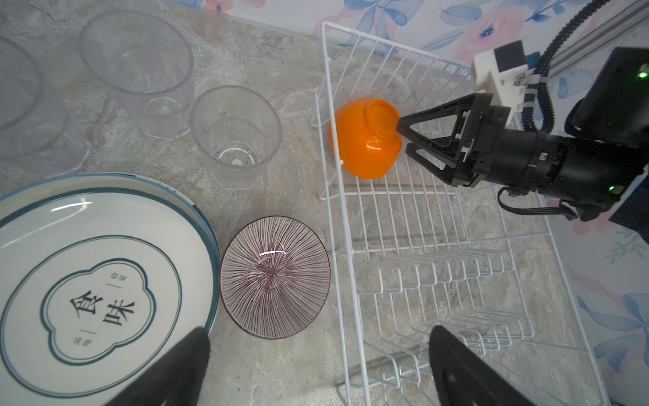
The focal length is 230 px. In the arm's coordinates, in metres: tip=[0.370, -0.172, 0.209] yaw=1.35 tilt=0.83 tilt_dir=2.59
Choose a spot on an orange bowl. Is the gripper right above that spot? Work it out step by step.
Orange bowl: pixel (368, 117)
Going straight down, the gripper lands at: (262, 306)
Offset right in the image: about 0.109 m
Offset up in the image: about 0.212 m
Image right, in the arm's axes = (cos(yaw), sin(yaw)) = (cos(1.35), sin(1.35)) = (0.219, 0.976)
Image up, in the arm's axes = (-sin(yaw), cos(yaw)) = (-0.976, 0.219)
Move = offset right * image right + offset up * image up = 0.109 * (0.219, 0.976) + 0.212 * (-0.976, 0.219) = (-0.183, 0.153) m
Goal = tip + move = (0.370, -0.172) + (-0.183, 0.153) = (0.187, -0.019) m
Length of the move = sqrt((-0.183)^2 + 0.153^2) = 0.239 m
Lined up (within 0.02 m)? 0.239 >= 0.02, so no
